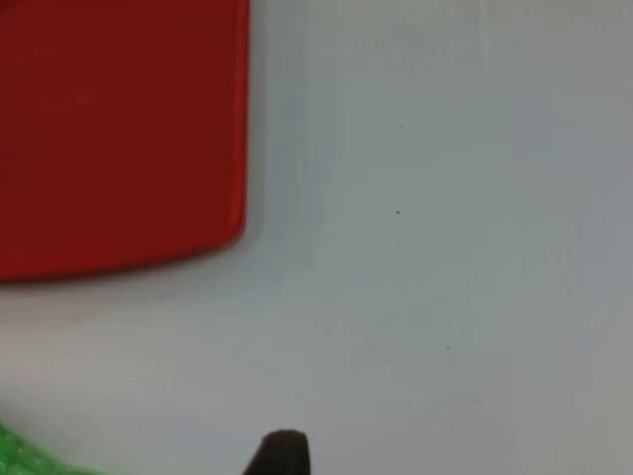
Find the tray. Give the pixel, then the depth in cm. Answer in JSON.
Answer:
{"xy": [86, 103], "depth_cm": 62.3}

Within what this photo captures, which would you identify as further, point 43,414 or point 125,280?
point 125,280

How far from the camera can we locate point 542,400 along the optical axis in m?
0.427

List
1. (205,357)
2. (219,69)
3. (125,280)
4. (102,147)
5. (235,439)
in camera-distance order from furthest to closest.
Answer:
(219,69)
(102,147)
(125,280)
(205,357)
(235,439)

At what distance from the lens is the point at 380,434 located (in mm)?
420

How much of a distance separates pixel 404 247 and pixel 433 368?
0.093 metres

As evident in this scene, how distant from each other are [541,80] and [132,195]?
1.043 ft

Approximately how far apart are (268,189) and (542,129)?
0.202 m

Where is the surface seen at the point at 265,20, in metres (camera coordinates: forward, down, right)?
(0.689, -0.185, -0.044)

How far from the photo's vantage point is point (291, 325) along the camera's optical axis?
47.2 centimetres

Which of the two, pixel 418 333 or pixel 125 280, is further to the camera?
pixel 125 280

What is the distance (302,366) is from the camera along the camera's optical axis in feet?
1.483

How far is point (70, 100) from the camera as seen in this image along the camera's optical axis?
0.626 m

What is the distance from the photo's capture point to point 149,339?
47.3 cm

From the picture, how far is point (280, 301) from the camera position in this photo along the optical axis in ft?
1.589

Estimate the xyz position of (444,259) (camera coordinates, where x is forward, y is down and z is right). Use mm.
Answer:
(498, 14, 81)

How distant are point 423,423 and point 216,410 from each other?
4.47 inches

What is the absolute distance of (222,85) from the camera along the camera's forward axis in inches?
24.72
